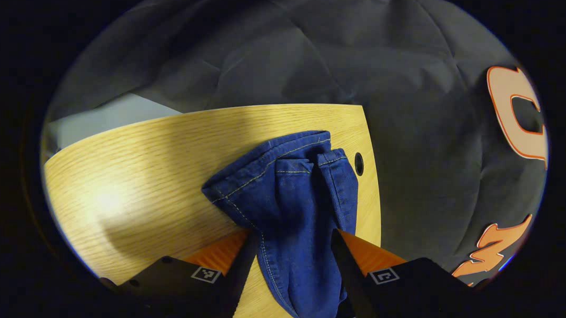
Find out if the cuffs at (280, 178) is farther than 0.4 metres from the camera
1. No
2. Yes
1
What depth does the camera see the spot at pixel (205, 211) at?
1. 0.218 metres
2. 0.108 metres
2
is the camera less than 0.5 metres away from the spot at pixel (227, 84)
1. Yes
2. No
2
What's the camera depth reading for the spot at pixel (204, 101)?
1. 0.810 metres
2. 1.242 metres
1
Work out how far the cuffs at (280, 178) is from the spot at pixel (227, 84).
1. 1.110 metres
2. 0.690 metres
2
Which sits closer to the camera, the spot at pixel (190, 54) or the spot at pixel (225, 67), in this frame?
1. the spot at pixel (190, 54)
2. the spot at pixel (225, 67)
1
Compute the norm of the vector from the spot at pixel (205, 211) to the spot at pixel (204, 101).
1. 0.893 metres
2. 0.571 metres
1
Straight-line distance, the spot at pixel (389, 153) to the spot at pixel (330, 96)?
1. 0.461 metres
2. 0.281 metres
2
